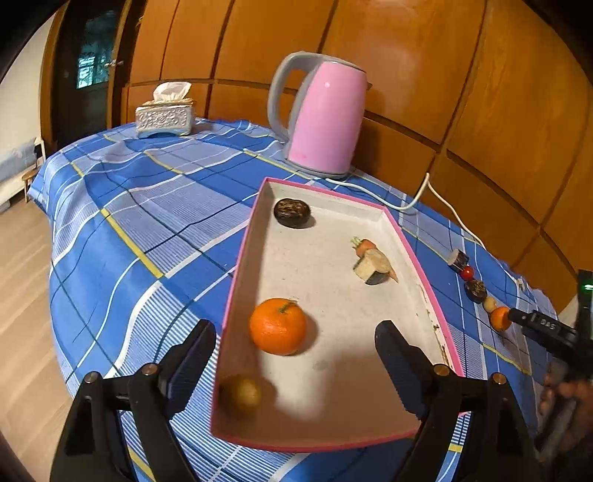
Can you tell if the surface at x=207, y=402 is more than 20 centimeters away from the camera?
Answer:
no
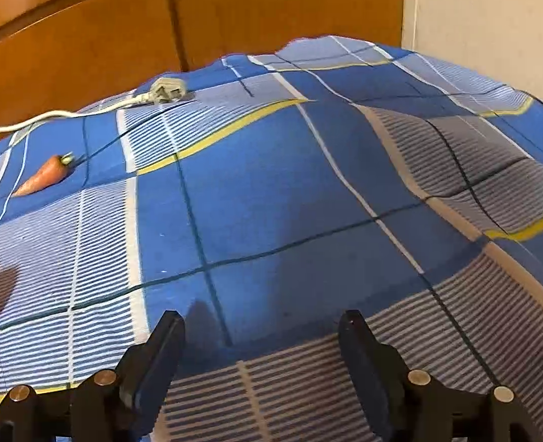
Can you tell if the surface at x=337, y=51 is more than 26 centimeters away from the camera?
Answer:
yes
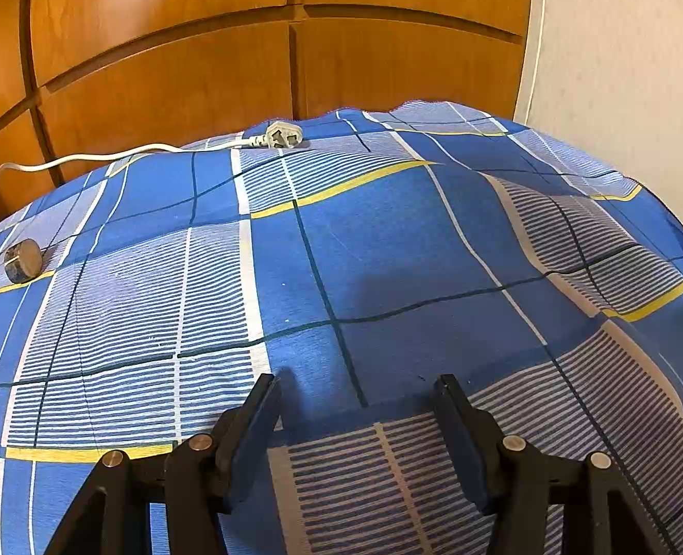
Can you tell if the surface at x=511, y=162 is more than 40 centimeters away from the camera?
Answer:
no
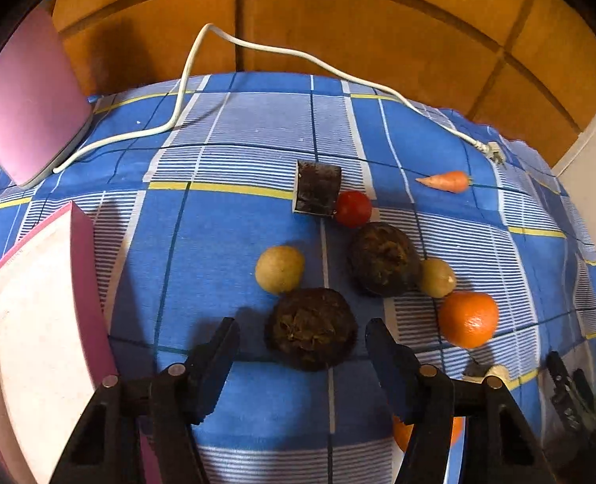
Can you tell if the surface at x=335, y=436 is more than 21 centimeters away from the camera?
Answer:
no
